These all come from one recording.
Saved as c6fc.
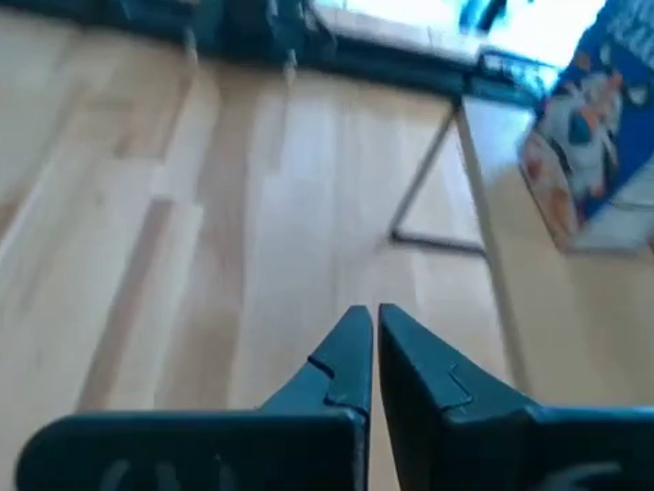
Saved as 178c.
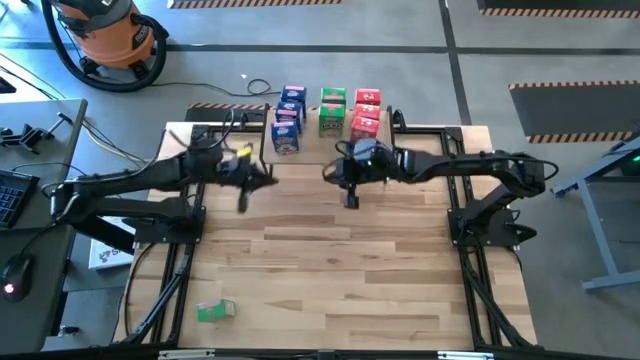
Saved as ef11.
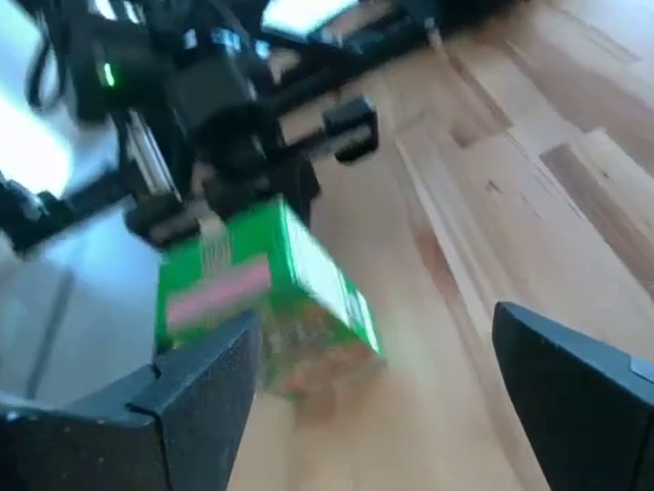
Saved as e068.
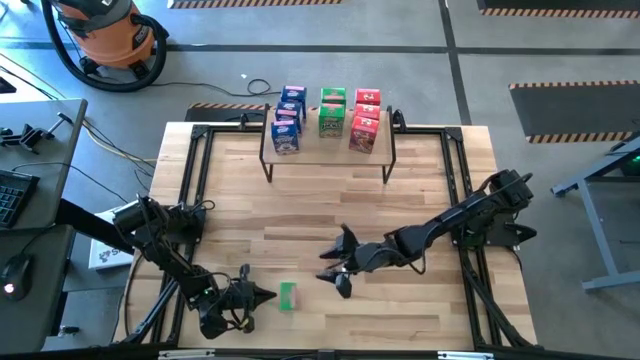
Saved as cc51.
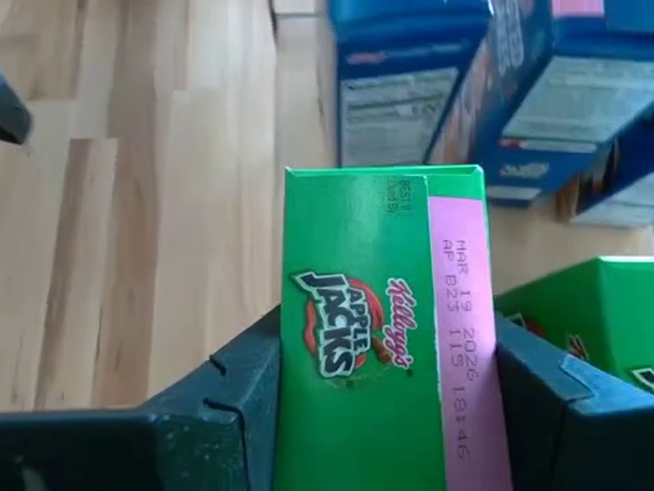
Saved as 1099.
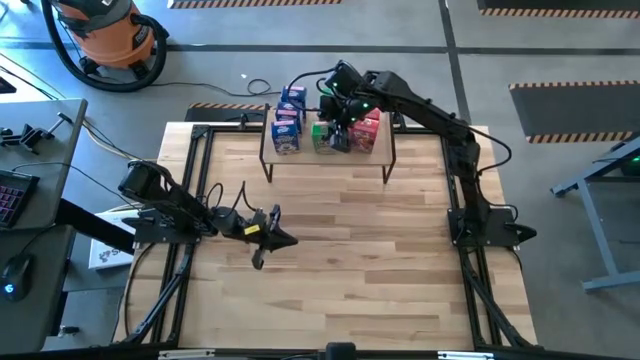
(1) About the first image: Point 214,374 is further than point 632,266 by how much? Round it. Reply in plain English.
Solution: Seen from the camera, point 214,374 lies further off than point 632,266 by about 8 cm.
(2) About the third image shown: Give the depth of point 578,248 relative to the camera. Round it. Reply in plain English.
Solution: The distance from the camera to point 578,248 is 26 cm.
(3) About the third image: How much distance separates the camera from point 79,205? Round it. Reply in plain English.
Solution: Seen from the camera, point 79,205 lies at a depth of 59 cm.
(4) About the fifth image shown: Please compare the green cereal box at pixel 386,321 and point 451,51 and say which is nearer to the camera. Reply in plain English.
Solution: In the comparison between the green cereal box at pixel 386,321 and point 451,51, the closer to the camera is the green cereal box at pixel 386,321.
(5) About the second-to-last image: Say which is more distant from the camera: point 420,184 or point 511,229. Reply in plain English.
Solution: Comparing point 420,184 with point 511,229, the object at greater depth is point 511,229.
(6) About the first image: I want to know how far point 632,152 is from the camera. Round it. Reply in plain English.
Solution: The depth at point 632,152 is 17 cm.
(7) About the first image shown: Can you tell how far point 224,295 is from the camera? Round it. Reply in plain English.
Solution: Relative to the camera, point 224,295 sits at a depth of 33 cm.
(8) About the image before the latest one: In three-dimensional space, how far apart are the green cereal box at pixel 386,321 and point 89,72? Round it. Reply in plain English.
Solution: The distance separating the green cereal box at pixel 386,321 and point 89,72 is roughly 45 cm.
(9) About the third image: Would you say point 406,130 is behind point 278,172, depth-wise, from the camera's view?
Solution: yes
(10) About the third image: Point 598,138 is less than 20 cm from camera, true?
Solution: no
